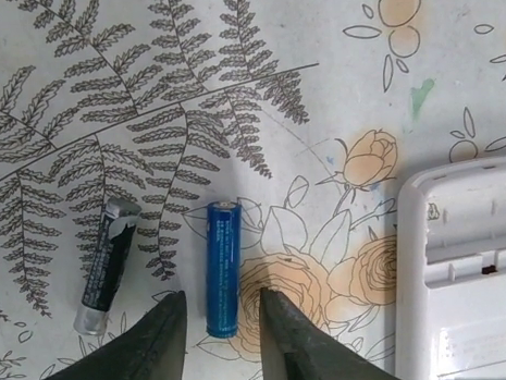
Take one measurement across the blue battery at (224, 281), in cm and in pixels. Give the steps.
Actual size ≈ 4.3 cm
Edge pixels: (224, 201), (224, 338)
Size in the image = 338 − 201 = 137 px
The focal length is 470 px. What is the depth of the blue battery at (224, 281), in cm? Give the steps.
Distance from the camera = focal length × actual size ÷ size in the image = 470 × 4.3 ÷ 137 = 14.8 cm
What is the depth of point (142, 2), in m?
0.121
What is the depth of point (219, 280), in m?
0.142
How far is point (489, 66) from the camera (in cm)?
14.2
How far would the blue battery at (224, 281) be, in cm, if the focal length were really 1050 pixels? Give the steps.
Distance from the camera = focal length × actual size ÷ size in the image = 1050 × 4.3 ÷ 137 = 33.0 cm
